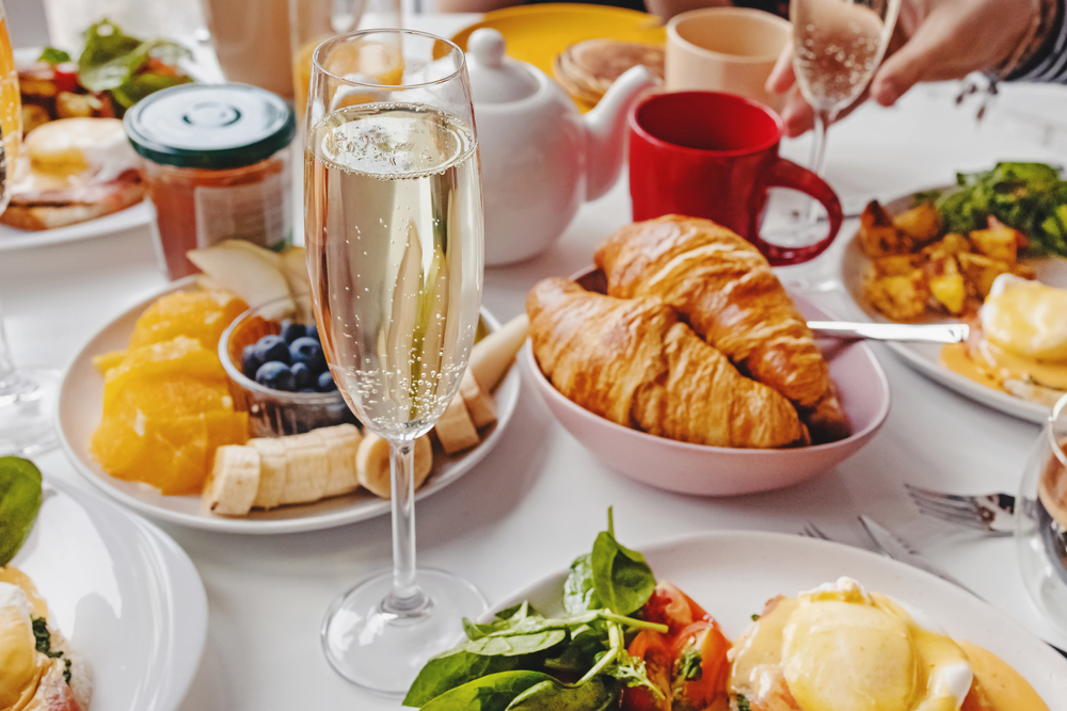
In camera coordinates, the croissant at pixel (652, 370) has a depth of 658 mm.
The pink bowl at pixel (730, 461) lies at roughly 630 mm from the camera.
The white ceramic teapot at pixel (540, 146) sits deeper in the scene than the second champagne glass at pixel (395, 302), by 271 mm.
From the viewpoint of this photo, the fruit platter is 672 mm away.
In this image, the depth of the white plate at pixel (191, 507) is roughly 633 mm.
